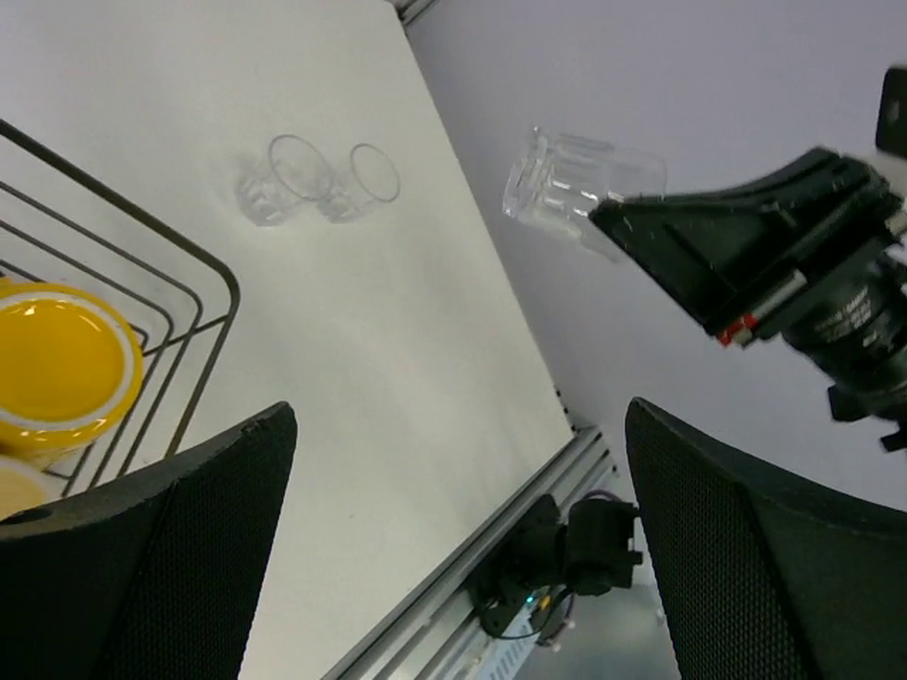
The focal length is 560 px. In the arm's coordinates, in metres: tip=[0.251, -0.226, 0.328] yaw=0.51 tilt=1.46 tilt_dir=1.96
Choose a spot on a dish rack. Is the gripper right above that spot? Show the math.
Dish rack: at (175, 291)
Spot straight below the gripper: (84, 552)
Gap right in the image: about 0.004 m
Gap up in the image: about 0.195 m
Image right, in the arm's axes = (cos(yaw), sin(yaw)) = (cos(0.51), sin(0.51)) = (0.873, 0.488)
Image up, in the arm's axes = (-sin(yaw), cos(yaw)) = (-0.488, 0.873)
Move = gap right * image right + gap up * image up = 0.004 * (0.873, 0.488) + 0.195 * (-0.488, 0.873) = (-0.092, 0.172) m
Target = tip + move = (0.251, -0.226) + (-0.092, 0.172) = (0.159, -0.054) m
Length of the move = sqrt((-0.092)^2 + 0.172^2) = 0.195 m
Lined up (within 0.02 m)? 0.195 >= 0.02, so no
